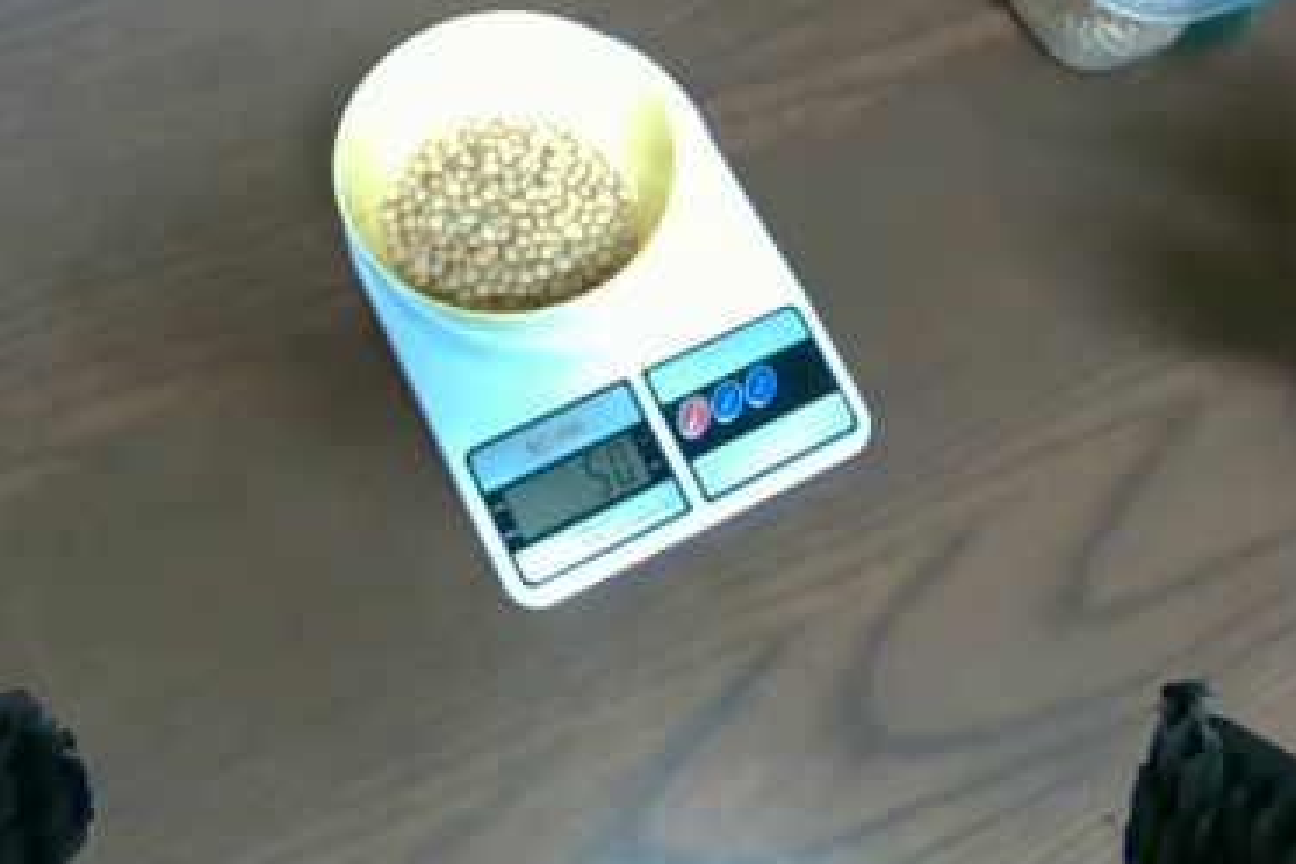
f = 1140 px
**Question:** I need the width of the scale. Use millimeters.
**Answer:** 149 mm

